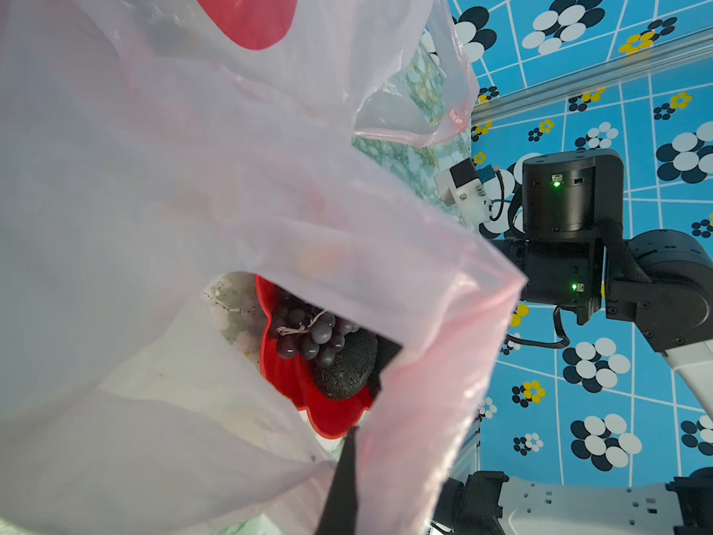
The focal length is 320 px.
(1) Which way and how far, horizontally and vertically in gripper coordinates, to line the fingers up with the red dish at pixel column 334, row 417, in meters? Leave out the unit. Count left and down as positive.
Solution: (0.022, 0.184)
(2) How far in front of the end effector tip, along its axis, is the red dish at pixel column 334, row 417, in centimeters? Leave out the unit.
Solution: 15.7
